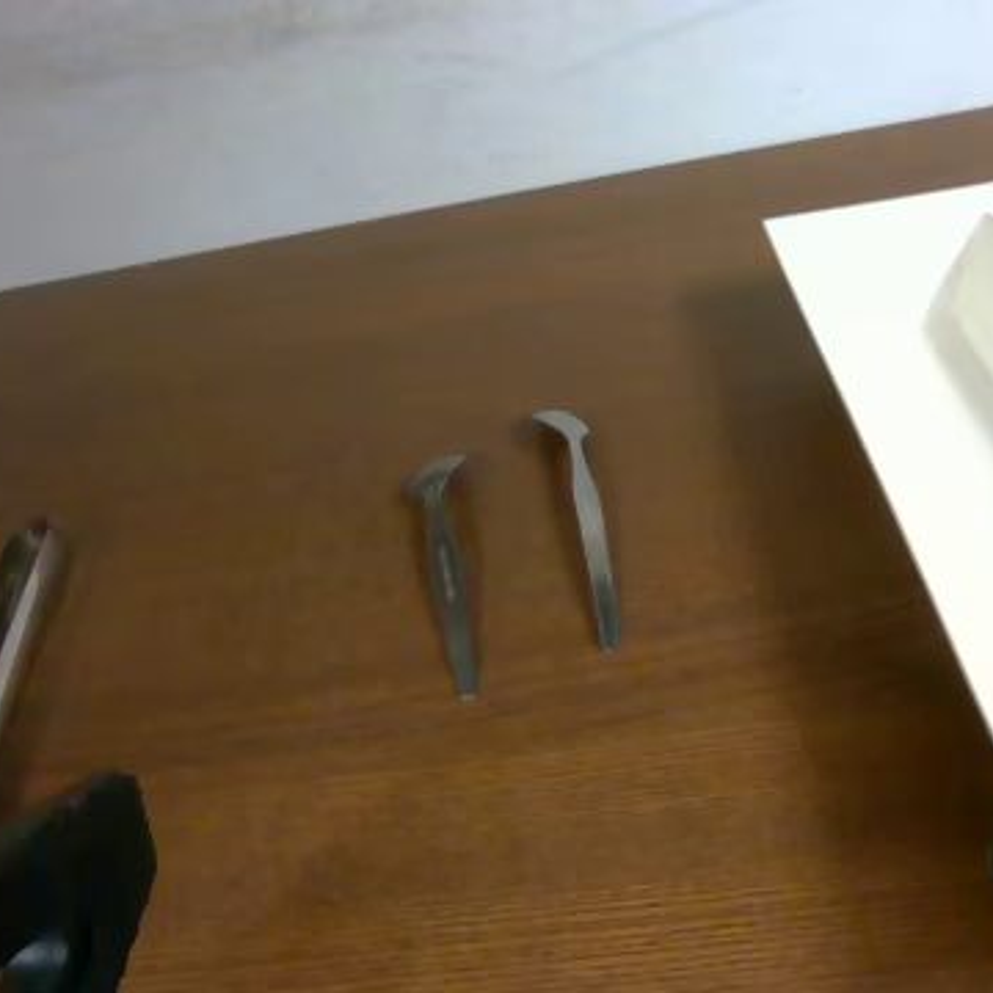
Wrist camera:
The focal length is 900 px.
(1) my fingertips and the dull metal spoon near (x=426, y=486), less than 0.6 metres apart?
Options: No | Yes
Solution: Yes
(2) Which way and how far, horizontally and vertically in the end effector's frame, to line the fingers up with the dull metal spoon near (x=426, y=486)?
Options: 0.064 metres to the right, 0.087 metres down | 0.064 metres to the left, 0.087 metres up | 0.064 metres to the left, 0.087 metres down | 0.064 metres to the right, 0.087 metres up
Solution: 0.064 metres to the left, 0.087 metres down
